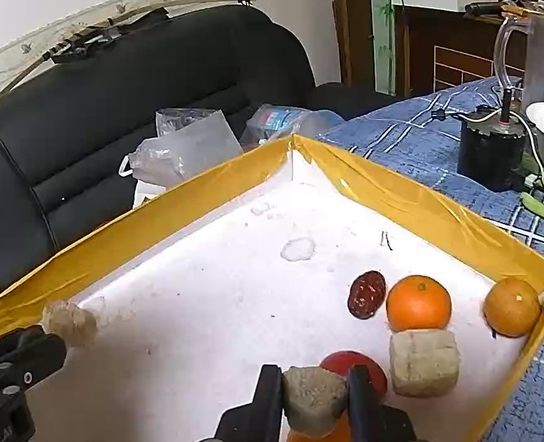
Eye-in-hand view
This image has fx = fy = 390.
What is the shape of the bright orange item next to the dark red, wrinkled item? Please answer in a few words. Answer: Round
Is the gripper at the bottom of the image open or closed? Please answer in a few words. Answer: Closed around an object
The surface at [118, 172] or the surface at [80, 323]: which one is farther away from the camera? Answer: The surface at [118, 172].
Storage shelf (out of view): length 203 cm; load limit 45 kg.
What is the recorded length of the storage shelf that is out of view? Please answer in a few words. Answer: 203 cm
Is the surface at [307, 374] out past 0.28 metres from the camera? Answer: No.
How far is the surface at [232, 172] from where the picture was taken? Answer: Approximately 0.285 metres.
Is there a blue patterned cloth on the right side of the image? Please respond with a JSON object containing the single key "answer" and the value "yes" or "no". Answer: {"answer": "yes"}
